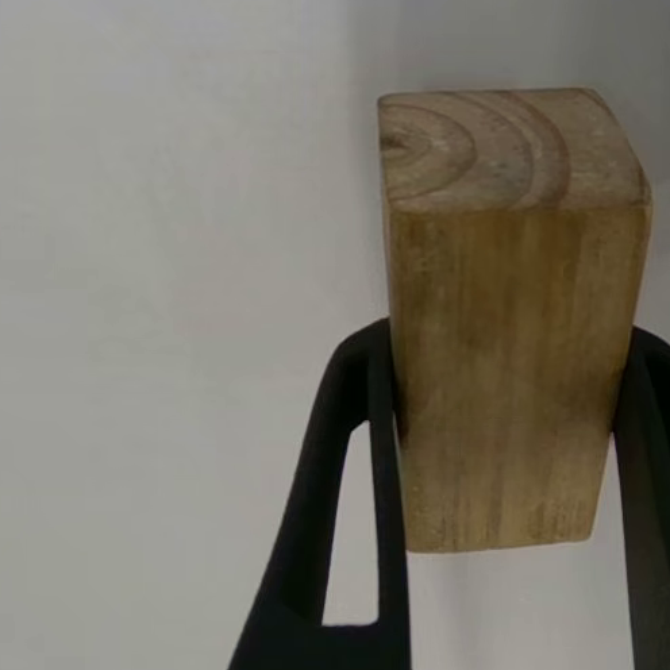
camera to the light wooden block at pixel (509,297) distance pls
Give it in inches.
Depth: 3.9 in.
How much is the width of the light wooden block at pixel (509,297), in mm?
Roughly 29 mm.
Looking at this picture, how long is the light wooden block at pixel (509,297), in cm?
It measures roughly 6.3 cm.
